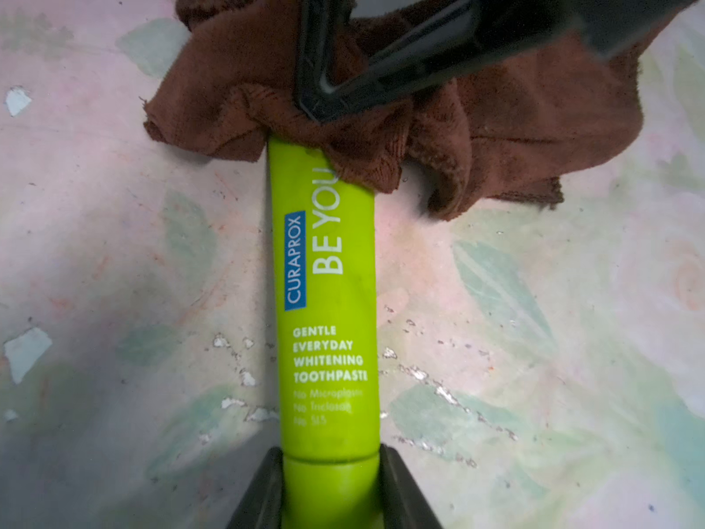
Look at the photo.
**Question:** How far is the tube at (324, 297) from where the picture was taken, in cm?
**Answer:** 8.9

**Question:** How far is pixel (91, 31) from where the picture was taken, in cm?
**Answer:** 12.2

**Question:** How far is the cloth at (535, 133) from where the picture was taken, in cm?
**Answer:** 12.2

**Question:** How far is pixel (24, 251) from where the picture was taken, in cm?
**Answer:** 9.6

